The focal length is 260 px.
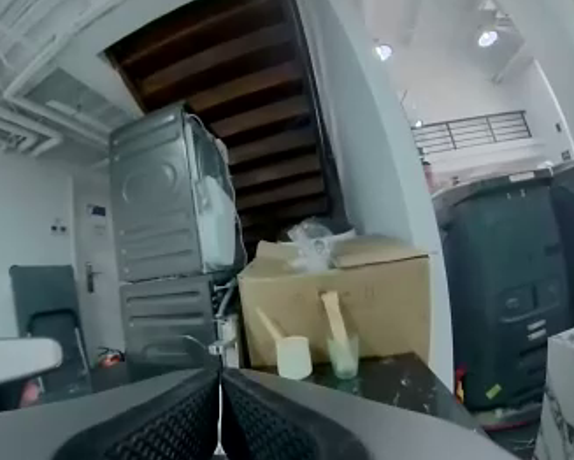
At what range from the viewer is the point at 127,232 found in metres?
1.101

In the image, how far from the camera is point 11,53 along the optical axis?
99.6 centimetres

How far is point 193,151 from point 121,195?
421 millimetres

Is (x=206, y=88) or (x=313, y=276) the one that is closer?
(x=313, y=276)

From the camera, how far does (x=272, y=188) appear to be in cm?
257.6

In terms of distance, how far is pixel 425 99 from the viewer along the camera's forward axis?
117.37 inches

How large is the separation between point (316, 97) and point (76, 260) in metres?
2.671

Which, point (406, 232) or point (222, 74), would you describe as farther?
point (222, 74)

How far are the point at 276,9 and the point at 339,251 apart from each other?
5.235 ft

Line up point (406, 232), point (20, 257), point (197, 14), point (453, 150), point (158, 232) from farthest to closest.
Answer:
point (453, 150)
point (20, 257)
point (197, 14)
point (158, 232)
point (406, 232)

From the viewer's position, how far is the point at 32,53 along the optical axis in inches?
40.91

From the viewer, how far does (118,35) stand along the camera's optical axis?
1.190 metres

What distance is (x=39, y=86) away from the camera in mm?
1328

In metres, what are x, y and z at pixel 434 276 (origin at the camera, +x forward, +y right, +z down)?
(0.873, 0.504, 0.154)

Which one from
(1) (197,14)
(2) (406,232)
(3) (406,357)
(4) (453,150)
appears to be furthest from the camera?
(4) (453,150)

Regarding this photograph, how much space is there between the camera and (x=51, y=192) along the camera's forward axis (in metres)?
1.936

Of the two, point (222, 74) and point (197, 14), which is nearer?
point (197, 14)

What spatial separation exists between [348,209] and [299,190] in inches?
19.49

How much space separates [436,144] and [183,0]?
3.175 metres

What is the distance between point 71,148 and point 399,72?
3680 millimetres

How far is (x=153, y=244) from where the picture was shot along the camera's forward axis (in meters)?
1.084

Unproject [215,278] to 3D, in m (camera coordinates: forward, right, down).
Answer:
(1.099, -0.306, 0.210)

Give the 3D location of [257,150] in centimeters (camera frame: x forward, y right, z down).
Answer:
(221.1, -24.2, -68.5)
